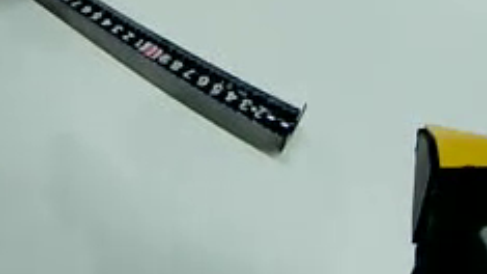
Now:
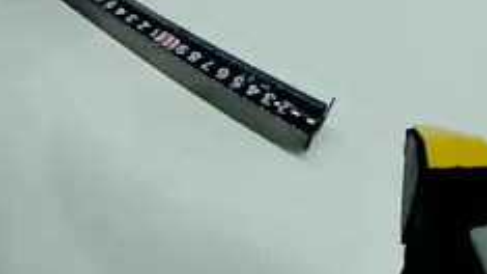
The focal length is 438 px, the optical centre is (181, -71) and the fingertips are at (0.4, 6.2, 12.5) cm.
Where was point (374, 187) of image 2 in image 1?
[344, 189]
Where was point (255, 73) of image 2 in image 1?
[233, 81]
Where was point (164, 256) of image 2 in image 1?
[150, 251]
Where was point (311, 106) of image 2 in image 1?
[285, 111]
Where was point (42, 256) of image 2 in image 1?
[32, 254]
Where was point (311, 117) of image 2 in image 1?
[285, 121]
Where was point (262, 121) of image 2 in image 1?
[239, 125]
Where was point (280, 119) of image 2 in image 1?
[257, 123]
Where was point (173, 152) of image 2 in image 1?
[157, 154]
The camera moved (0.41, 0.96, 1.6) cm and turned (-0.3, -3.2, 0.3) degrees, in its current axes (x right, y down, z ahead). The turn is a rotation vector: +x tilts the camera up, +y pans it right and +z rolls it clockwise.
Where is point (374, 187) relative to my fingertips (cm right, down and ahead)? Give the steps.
In image 1: (344, 189)
Lens distortion: too large to triangulate
Depth ≈ 17.8 cm
Right of the camera ≈ 9.7 cm
Down from the camera ≈ 13.0 cm
From the fingertips = (right, down, depth) - fingertips = (9.7, 13.0, 17.8) - (0.4, 6.2, 12.5) = (9.3, 6.8, 5.3) cm
Is that point where the fingertips would close? no
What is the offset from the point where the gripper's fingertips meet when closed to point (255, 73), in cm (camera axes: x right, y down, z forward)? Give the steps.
In image 1: (233, 81)
Lens distortion: small
With the camera's turn undone = (233, 81) rotated by (0.3, 3.2, -0.3) degrees = (259, 79)
Disparity in y = 79 - 73 = 6 px, too small to triangulate
Depth ≈ 22.8 cm
Right of the camera ≈ 4.1 cm
Down from the camera ≈ 7.9 cm
From the fingertips = (right, down, depth) - fingertips = (4.1, 7.9, 22.8) - (0.4, 6.2, 12.5) = (3.7, 1.7, 10.3) cm
Is that point where the fingertips would close? no
